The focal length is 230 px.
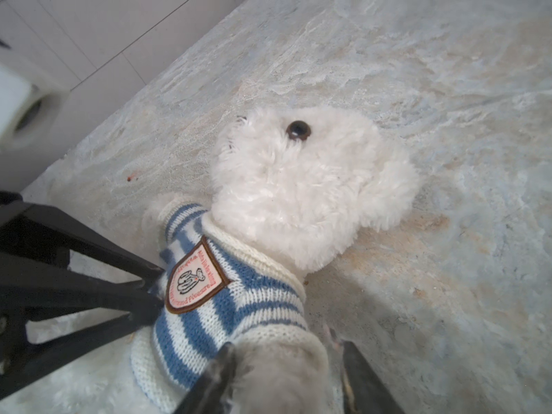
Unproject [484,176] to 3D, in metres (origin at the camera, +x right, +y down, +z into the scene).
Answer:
(0.185, -0.025, 0.202)

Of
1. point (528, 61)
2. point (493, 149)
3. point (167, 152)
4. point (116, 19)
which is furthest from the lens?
point (116, 19)

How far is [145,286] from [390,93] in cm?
31.6

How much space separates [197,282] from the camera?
12.4cm

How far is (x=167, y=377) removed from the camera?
0.371 ft

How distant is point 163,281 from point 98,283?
40 mm

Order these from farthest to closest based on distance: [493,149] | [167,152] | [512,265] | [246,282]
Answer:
[167,152], [493,149], [512,265], [246,282]

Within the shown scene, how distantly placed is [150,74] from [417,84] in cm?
54.9

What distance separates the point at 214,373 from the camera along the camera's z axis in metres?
0.07

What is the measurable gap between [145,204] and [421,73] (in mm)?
381

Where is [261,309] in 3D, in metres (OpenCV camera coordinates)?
(-0.006, 0.043, 0.100)

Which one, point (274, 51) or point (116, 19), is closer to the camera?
point (274, 51)

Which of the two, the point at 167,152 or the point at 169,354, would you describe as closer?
the point at 169,354

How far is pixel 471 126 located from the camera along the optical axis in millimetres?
231

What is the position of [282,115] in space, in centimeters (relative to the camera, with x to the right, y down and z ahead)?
(0.4, -5.4, 15.4)

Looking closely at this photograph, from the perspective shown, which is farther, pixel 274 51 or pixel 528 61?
pixel 274 51

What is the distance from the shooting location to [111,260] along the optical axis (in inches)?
5.71

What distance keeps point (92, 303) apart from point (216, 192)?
3.23 inches

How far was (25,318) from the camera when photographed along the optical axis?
0.361 ft

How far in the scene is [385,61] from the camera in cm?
32.0

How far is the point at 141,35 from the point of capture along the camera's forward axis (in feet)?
1.71

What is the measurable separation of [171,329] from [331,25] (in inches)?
18.63

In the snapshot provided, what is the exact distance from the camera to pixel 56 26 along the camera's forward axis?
17.20 inches
